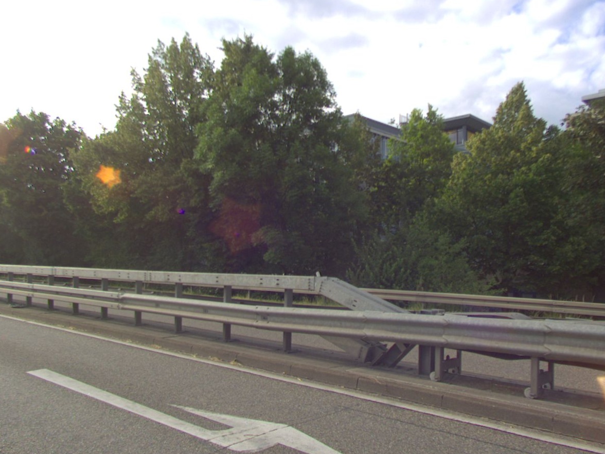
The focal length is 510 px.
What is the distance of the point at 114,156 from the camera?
2769 centimetres

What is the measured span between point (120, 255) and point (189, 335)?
26494 millimetres

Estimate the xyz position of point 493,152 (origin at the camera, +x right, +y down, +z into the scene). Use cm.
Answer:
(1032, -391, 2817)

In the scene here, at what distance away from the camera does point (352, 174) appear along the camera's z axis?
23.9m

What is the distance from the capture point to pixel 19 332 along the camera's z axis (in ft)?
31.8

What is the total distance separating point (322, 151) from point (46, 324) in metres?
14.0

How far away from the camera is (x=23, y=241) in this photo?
46299mm

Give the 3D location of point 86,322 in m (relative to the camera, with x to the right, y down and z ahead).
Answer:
(-4.45, 1.92, 10.40)

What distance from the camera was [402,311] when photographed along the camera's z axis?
6.22 meters

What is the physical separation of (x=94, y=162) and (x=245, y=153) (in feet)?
35.7

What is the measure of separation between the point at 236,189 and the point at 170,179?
7615mm

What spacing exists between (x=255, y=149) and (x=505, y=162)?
12.3 meters

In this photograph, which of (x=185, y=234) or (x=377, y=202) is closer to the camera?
(x=185, y=234)

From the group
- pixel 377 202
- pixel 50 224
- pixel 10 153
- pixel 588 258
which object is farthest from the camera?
pixel 10 153

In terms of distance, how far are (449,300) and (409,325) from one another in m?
10.5

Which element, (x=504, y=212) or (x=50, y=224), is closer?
(x=504, y=212)

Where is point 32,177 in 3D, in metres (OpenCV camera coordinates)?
(-20.82, -3.72, 39.41)

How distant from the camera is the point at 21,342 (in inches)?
340

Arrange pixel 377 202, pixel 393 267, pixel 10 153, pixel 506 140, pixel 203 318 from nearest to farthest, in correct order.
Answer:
1. pixel 203 318
2. pixel 393 267
3. pixel 506 140
4. pixel 377 202
5. pixel 10 153

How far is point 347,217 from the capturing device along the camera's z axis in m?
25.6

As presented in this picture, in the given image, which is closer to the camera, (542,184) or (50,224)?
(542,184)

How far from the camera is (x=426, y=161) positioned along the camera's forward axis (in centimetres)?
3392

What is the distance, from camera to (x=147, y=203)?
25.7 metres
